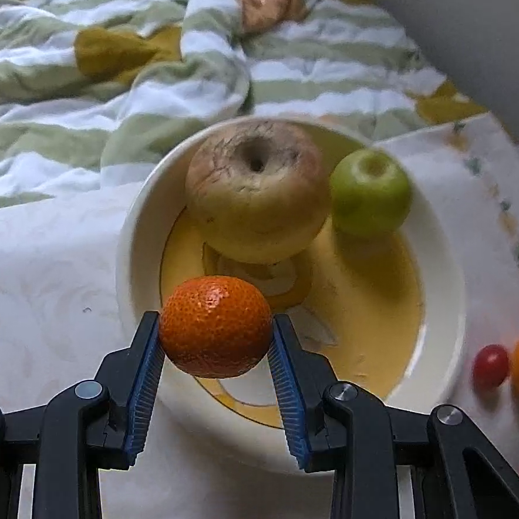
For the bowl versus the orange at x=214, y=328, closer to the camera is the orange.
The span of the orange at x=214, y=328 from edge to edge is 3.3 cm.
